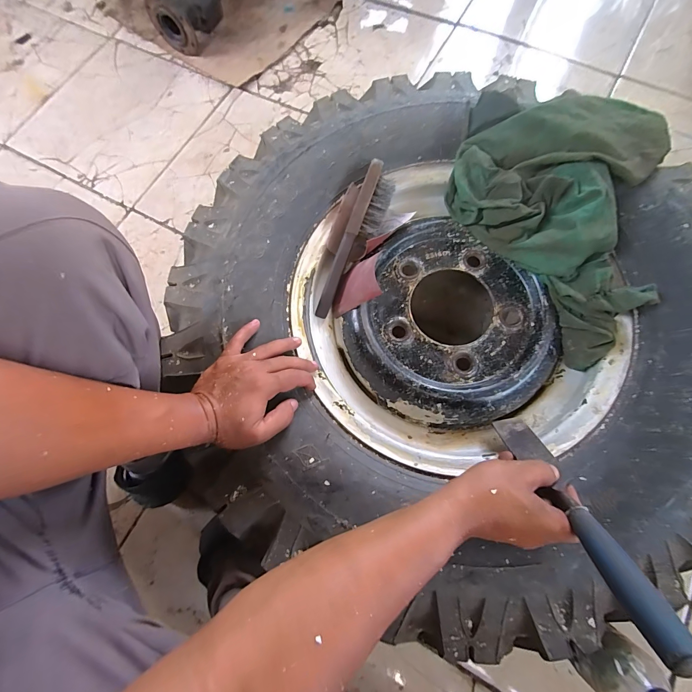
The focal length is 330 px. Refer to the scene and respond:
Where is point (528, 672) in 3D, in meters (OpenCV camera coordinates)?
(0.264, 0.473, 0.484)

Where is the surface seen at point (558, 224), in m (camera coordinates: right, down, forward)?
(0.275, -0.157, 0.433)

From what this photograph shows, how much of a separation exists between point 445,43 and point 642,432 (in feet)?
3.142

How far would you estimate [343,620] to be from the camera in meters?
0.221

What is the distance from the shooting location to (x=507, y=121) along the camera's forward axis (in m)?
0.451

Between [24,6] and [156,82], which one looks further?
[24,6]

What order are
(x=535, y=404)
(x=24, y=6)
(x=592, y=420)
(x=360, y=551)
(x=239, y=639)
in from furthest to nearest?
(x=24, y=6) > (x=535, y=404) > (x=592, y=420) > (x=360, y=551) > (x=239, y=639)

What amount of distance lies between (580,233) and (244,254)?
0.425 meters

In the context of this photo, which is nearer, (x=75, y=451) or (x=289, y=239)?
(x=75, y=451)

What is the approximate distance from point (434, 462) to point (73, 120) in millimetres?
1107

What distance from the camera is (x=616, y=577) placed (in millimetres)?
240

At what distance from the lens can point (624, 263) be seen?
1.468 feet

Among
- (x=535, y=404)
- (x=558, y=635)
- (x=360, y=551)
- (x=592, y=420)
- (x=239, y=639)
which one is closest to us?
(x=239, y=639)

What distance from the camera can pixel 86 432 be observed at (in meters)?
0.238

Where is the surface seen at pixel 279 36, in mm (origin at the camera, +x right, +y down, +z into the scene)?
(-171, -793, 858)

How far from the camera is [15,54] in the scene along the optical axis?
90.4 cm

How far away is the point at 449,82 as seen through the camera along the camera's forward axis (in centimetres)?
51.9

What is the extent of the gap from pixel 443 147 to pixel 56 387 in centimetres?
54.5

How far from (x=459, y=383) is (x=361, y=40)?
2.972 feet

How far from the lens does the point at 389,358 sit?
44.6 centimetres

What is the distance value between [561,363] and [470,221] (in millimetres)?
238

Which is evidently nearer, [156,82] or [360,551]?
[360,551]

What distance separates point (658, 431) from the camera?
0.371 meters
